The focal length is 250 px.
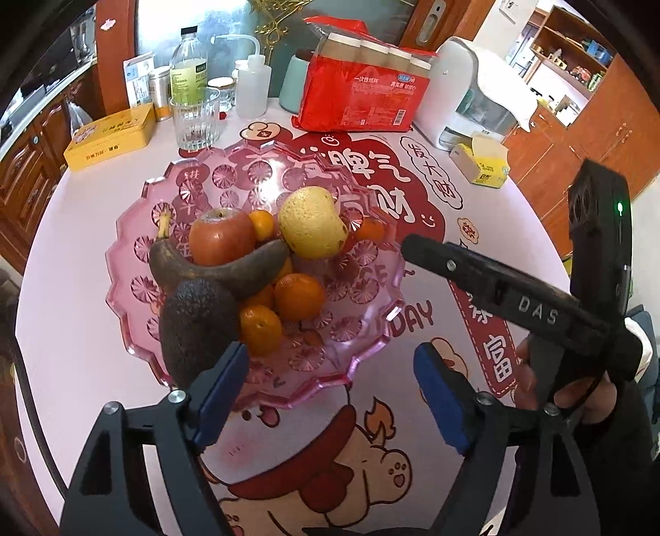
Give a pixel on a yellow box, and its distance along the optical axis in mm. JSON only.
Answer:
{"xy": [480, 164], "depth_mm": 452}

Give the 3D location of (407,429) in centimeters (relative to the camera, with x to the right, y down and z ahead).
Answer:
(8.3, 15.7, 22.5)

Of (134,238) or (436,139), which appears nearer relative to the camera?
(134,238)

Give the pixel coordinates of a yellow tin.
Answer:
[111,136]

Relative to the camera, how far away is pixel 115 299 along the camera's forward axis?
0.15m

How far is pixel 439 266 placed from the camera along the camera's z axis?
0.14 meters

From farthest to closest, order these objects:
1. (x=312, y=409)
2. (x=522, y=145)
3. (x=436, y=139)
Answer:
(x=522, y=145) → (x=436, y=139) → (x=312, y=409)

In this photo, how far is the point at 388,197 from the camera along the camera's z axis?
0.38 metres

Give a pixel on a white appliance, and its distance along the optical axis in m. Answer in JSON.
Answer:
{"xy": [478, 95], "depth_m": 0.365}

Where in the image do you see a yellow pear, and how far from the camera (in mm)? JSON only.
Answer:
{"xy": [312, 222], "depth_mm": 214}

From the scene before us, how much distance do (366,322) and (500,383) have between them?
249mm

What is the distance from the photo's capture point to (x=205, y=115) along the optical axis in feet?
0.99

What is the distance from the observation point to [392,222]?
0.25 meters

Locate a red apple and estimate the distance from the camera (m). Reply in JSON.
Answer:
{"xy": [220, 236], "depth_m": 0.211}

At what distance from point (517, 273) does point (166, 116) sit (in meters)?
0.58

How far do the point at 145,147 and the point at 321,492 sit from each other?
1.797 ft

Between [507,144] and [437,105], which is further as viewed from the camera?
[507,144]

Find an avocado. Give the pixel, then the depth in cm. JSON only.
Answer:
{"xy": [196, 325], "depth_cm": 12.8}

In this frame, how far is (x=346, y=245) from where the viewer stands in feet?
0.88

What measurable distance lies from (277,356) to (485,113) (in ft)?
2.17

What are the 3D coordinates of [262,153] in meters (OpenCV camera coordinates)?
(-0.077, -0.148, 0.265)

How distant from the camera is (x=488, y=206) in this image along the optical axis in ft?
1.52

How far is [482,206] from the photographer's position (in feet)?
1.50
